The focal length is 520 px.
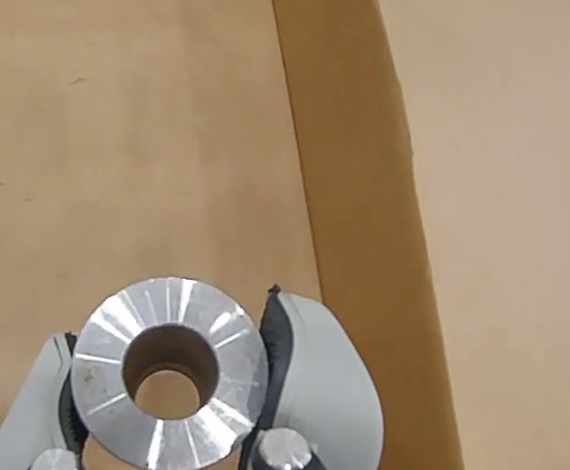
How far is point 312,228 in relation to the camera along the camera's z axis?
236mm

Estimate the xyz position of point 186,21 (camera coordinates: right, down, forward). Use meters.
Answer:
(-0.046, -0.096, 0.249)

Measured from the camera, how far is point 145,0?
0.24 meters

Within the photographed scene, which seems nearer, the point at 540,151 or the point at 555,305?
the point at 555,305

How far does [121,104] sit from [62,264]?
7.5 centimetres

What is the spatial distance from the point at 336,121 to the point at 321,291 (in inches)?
2.71

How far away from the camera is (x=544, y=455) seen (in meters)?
0.18

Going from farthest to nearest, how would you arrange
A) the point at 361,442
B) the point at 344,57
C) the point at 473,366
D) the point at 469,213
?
the point at 344,57, the point at 469,213, the point at 473,366, the point at 361,442

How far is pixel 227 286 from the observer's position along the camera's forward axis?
0.22 metres

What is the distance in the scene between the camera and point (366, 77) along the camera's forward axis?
0.20 metres

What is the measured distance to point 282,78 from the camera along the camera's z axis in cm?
25.5

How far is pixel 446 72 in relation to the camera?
209mm

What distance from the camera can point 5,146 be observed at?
0.21 meters

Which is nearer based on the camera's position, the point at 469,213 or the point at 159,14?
the point at 469,213

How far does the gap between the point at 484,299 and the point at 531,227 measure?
5.2 centimetres

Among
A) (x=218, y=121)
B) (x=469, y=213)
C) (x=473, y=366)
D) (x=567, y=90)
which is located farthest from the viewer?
(x=567, y=90)

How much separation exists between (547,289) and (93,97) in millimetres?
200

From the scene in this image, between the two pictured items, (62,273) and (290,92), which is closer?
(62,273)

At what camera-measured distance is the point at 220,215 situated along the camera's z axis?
22.6cm

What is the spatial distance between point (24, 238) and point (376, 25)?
5.99 inches

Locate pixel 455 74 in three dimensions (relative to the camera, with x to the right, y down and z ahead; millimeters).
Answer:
(60, -58, 213)

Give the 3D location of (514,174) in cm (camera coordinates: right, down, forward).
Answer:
(8.7, -2.2, 22.1)

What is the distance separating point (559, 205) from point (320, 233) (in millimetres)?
103
